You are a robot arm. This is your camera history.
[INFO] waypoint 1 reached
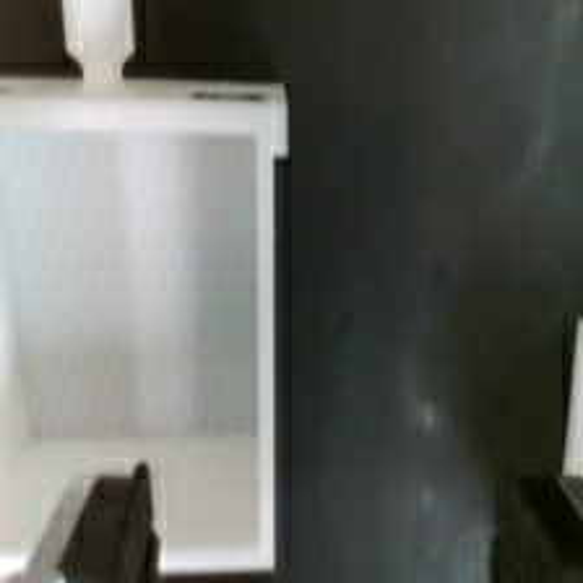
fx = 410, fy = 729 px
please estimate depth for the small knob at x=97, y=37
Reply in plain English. Roughly 13.4 cm from the viewpoint.
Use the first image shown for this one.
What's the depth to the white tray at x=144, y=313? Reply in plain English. The depth is 16.3 cm.
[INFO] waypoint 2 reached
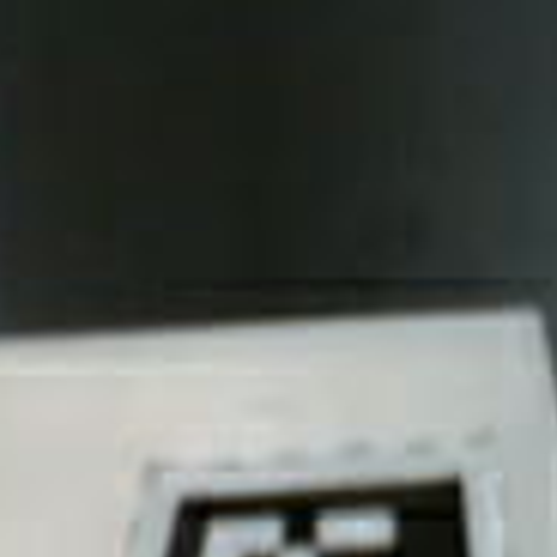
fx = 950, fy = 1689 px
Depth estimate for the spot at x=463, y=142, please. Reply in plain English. The camera is 13.6 cm from the spot at x=463, y=142.
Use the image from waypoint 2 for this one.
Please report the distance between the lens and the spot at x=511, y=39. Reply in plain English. Roughly 13.3 cm from the viewpoint.
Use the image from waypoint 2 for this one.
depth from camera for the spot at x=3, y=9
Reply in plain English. About 14.0 cm.
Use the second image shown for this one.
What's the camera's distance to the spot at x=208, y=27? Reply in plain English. It's about 13.7 cm away.
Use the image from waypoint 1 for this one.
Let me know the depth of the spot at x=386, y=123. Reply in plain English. Looks like 15.5 cm.
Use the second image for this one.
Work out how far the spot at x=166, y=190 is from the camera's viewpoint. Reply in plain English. Depth: 14.3 cm.
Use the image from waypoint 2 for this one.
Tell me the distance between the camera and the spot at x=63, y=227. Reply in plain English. I'd say 14.6 cm.
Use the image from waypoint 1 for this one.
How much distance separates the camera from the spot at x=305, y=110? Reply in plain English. The spot at x=305, y=110 sits about 15.3 cm away.
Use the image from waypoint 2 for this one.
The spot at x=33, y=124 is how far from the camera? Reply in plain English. Around 14.3 cm.
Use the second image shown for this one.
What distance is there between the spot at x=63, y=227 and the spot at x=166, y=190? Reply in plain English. Estimated: 1.5 cm.
